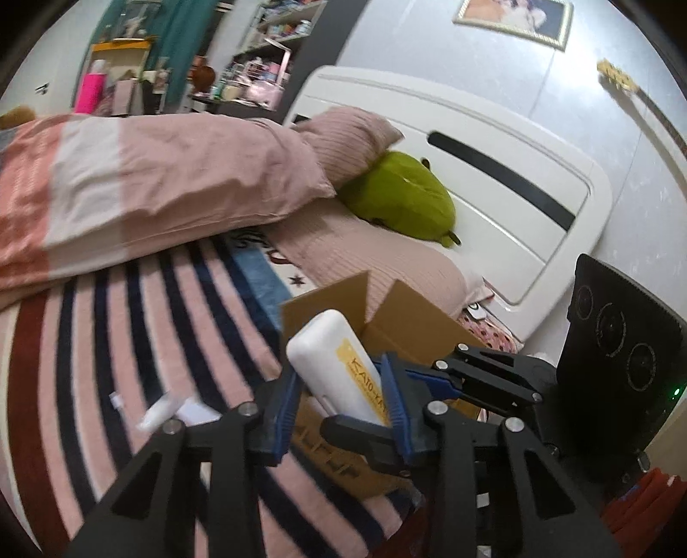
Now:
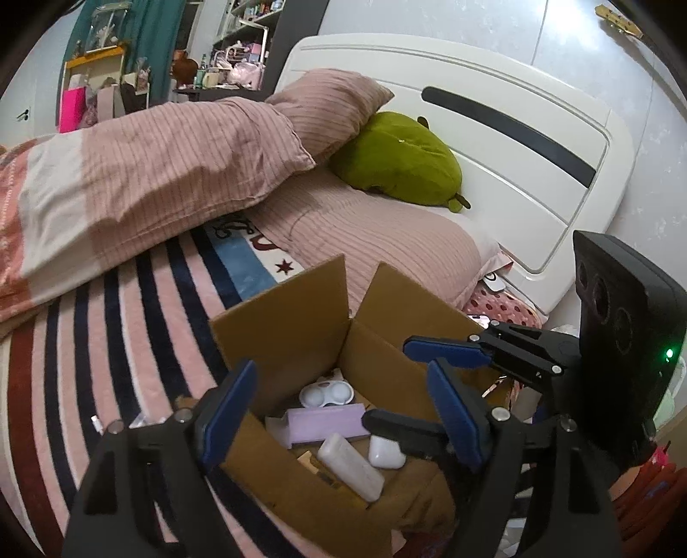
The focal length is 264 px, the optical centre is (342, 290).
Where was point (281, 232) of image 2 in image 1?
[295, 250]
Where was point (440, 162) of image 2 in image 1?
[438, 202]
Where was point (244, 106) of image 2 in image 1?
[275, 130]
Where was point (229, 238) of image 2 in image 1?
[246, 249]
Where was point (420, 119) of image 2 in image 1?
[423, 161]
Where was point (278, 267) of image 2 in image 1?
[291, 280]
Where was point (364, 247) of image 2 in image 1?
[370, 270]
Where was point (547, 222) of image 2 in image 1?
[527, 260]
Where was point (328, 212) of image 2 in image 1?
[338, 236]
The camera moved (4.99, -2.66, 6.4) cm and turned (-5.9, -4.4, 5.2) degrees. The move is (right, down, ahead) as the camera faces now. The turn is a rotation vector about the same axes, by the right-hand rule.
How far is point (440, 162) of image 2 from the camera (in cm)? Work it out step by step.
Match in image 1: (438, 202)
Lens distortion: too large to triangulate
Depth by eye ~ 52.7 cm
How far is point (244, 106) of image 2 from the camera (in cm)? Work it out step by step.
Match in image 1: (275, 130)
Lens distortion: too large to triangulate
Depth by eye ~ 40.3 cm
